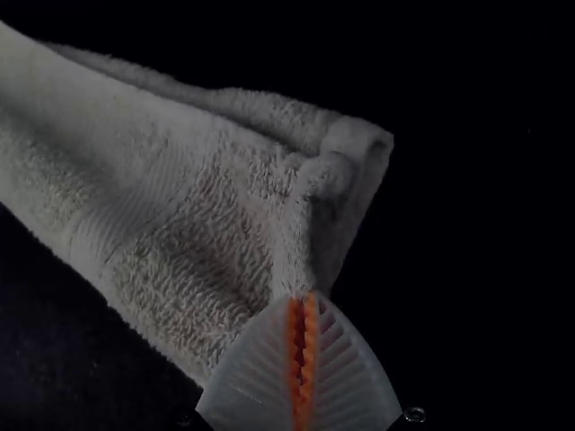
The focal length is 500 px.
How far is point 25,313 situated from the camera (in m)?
0.243

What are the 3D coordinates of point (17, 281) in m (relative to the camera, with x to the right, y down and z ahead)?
(-0.165, 0.034, 0.250)

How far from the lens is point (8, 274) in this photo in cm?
25.6

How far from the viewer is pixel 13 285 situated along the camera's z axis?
0.253 m

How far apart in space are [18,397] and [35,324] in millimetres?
58

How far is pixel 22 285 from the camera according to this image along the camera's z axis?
0.247 meters

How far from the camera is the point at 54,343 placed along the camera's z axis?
0.747 feet

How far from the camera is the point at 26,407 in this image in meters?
0.239

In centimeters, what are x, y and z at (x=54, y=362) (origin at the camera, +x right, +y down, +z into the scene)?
(-12.8, 7.4, 22.7)

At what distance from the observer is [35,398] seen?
0.234m

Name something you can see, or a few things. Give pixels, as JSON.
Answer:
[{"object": "towel", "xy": [180, 197]}]
